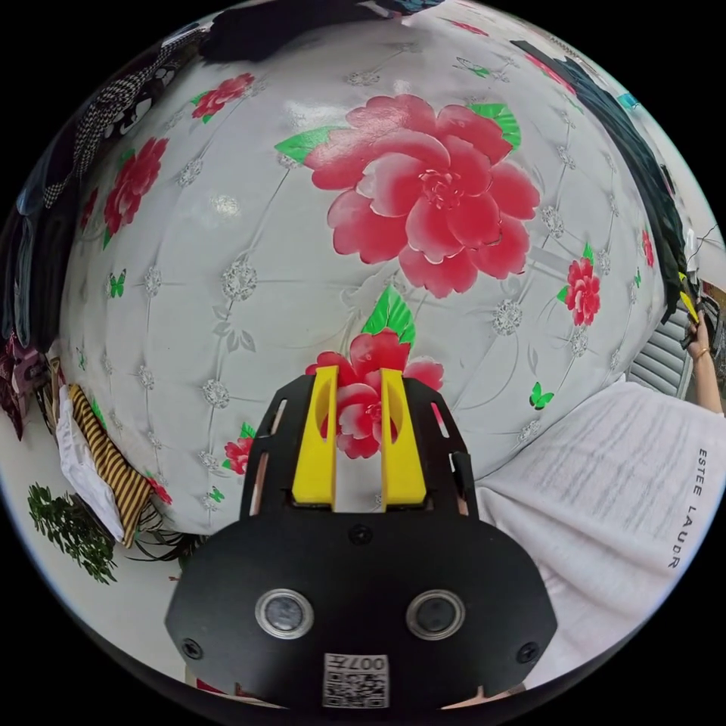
Guess how far the spot at pixel 211,377 is from the lens.
Answer: ~20.2 cm.
Guess how far the spot at pixel 221,235 is from the lens.
Answer: ~14.8 cm.
Guess how far the spot at pixel 325,225 is from the lens.
Answer: ~15.7 cm.
Guess how far the spot at pixel 198,246 is from the lens.
Answer: ~14.8 cm.
Guess how far the spot at pixel 466,395 is from the lens.
Answer: ~21.3 cm.
